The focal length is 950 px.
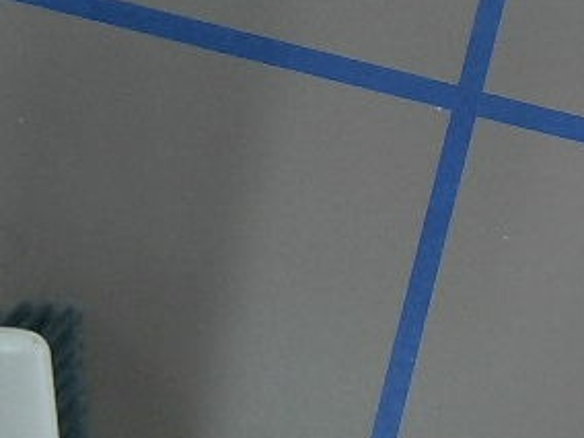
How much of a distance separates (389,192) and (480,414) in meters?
0.093

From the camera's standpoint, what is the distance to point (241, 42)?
14.35 inches

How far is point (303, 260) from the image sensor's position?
0.369m

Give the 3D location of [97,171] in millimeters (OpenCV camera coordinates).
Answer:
(-73, -18, 370)

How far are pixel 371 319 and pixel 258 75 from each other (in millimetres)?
104

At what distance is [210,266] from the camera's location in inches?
14.59

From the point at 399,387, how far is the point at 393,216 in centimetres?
6.6

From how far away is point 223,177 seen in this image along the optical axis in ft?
1.208

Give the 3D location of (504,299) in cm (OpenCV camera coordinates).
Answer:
(8.3, 3.1, 36.6)

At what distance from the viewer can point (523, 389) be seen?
368mm

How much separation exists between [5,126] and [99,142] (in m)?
0.036

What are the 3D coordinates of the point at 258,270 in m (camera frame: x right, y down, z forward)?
(-0.013, 0.019, 0.370)

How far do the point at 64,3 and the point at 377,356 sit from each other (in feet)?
0.589

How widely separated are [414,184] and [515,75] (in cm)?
5.8

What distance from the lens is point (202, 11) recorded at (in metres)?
0.365

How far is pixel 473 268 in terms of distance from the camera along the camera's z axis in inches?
14.41

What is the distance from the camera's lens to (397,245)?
0.367 meters

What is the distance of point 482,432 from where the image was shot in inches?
14.55
